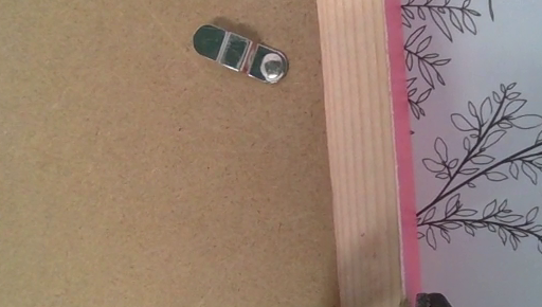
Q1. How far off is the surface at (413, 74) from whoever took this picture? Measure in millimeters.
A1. Approximately 105 mm.

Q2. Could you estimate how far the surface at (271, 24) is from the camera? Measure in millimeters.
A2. Estimated at 107 mm.

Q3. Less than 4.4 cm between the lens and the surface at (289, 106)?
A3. Nope

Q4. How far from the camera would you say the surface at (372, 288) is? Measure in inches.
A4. The camera is 3.3 in from the surface at (372, 288).

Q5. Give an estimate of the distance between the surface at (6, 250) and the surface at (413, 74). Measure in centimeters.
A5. I'd say 13.7 cm.

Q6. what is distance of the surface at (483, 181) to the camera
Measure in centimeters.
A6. Somewhere near 9.8 cm.

